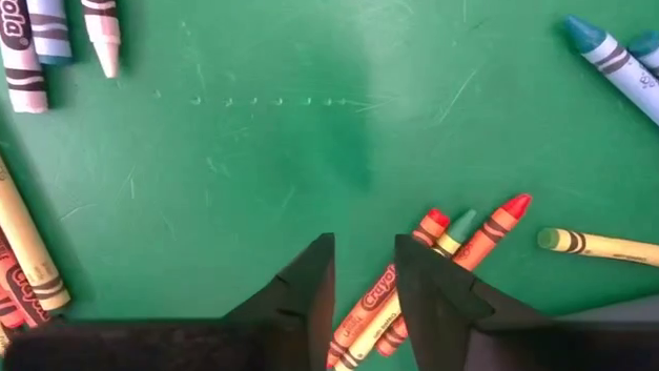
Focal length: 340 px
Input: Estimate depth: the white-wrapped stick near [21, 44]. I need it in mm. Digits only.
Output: 104
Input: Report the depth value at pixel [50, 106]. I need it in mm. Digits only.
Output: 116
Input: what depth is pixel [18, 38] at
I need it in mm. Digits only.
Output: 103
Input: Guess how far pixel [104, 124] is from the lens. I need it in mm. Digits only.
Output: 118
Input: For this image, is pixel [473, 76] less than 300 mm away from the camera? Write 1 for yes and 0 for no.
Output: 1
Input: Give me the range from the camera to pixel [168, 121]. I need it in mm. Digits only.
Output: 119
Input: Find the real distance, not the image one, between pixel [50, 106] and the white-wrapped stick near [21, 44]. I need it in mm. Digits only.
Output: 20
